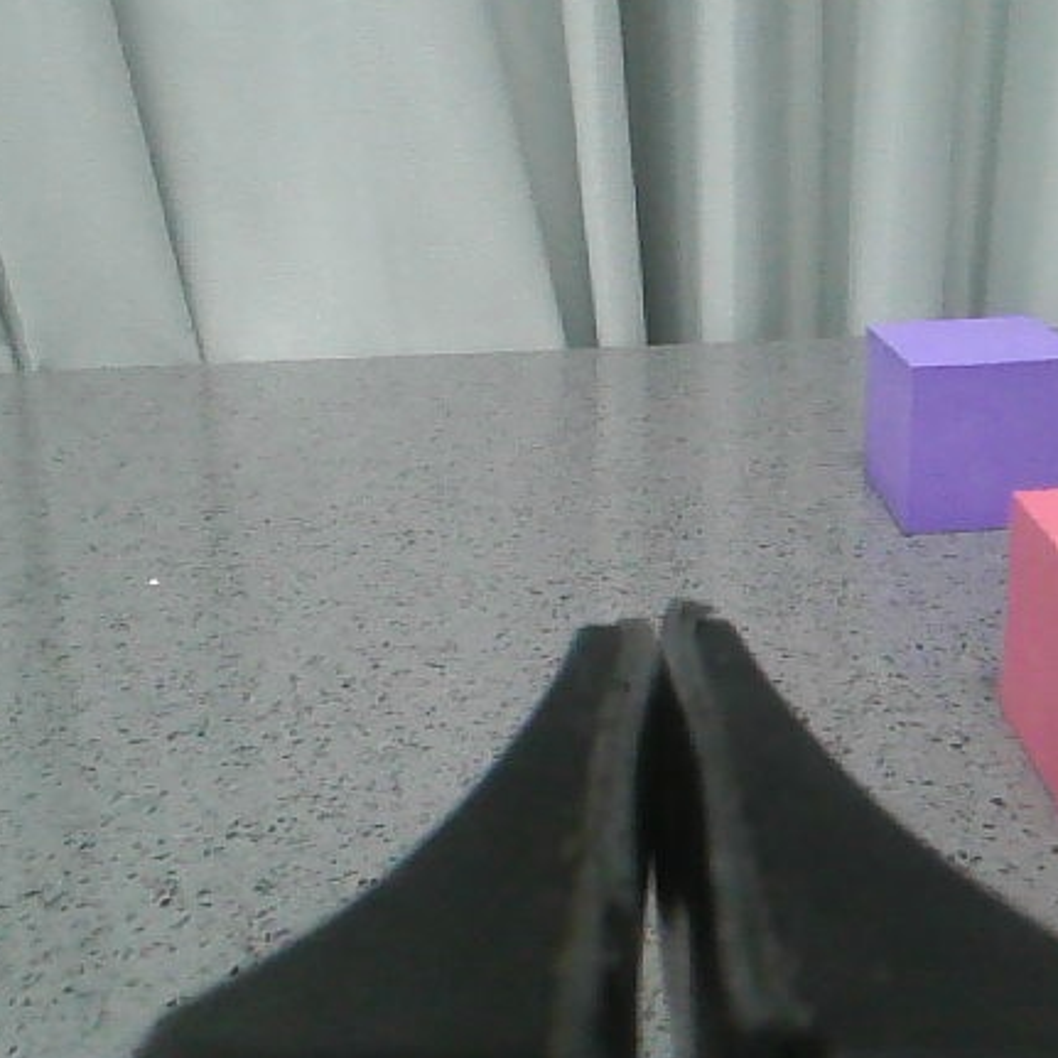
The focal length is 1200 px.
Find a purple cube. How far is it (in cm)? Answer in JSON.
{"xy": [980, 403], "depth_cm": 39.4}
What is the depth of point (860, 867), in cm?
7.1
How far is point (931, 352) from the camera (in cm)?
40.4
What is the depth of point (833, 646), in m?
0.337
